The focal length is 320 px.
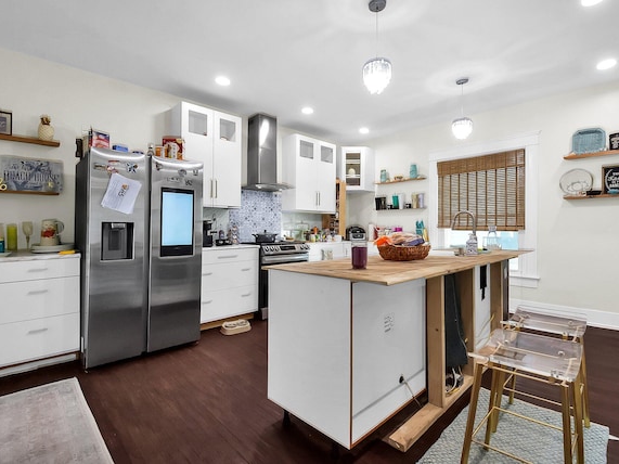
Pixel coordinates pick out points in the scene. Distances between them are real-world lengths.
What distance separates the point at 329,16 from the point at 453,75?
166 cm

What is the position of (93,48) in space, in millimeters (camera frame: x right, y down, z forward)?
(-1946, -1657, 2857)

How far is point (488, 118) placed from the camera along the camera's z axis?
4.40 meters

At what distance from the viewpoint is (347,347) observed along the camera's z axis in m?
1.45

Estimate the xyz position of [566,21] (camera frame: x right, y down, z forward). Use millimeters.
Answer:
(2001, -1643, 2487)

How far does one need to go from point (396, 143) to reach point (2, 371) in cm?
551

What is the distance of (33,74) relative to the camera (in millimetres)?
2988

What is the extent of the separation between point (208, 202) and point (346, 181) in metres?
2.67

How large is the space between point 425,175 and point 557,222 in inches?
72.0

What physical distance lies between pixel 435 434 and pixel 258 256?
2708 millimetres

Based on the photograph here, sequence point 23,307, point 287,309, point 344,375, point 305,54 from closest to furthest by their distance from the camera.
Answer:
point 344,375 < point 287,309 < point 23,307 < point 305,54

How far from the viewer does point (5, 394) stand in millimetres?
2177

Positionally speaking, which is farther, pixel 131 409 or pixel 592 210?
pixel 592 210

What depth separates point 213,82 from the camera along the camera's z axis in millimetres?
3533

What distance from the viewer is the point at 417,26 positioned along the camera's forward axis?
256 centimetres

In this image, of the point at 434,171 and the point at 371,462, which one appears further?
the point at 434,171

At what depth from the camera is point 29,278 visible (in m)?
2.48

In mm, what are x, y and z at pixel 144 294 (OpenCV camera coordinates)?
(-1476, 558, 2840)

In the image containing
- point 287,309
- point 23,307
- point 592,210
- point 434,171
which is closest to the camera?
point 287,309

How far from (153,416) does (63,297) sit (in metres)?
1.43

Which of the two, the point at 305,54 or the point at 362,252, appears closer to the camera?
the point at 362,252

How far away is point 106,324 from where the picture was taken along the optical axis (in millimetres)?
2630

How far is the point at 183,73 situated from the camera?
331cm
